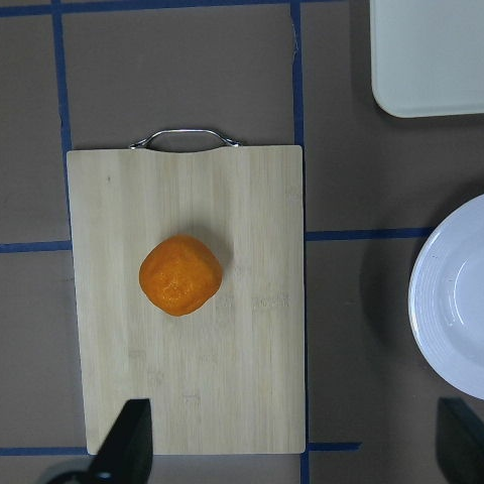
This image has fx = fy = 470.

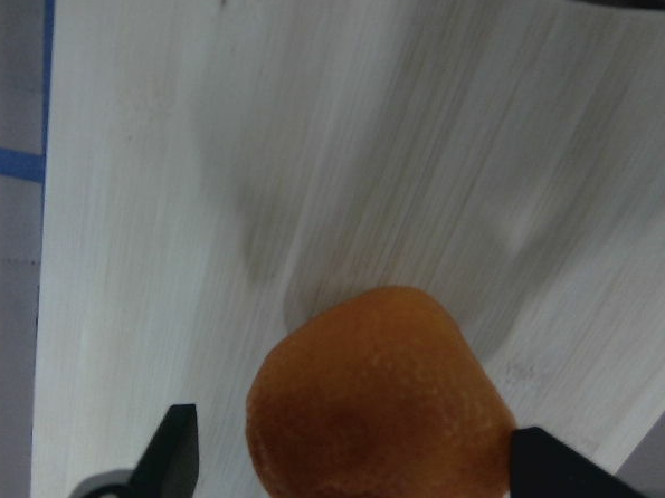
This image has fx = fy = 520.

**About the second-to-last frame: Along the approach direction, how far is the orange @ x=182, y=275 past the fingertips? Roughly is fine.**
About 27cm.

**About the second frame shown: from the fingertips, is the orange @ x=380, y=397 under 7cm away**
Yes.

